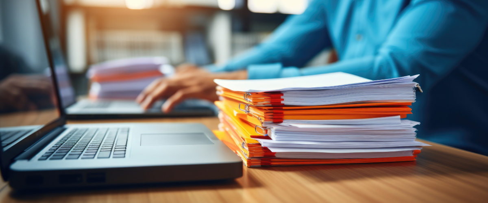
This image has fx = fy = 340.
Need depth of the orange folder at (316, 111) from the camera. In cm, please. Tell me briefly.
Close to 45.6 centimetres.
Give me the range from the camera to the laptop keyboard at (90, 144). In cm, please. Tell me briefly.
Looks like 45.2 centimetres.
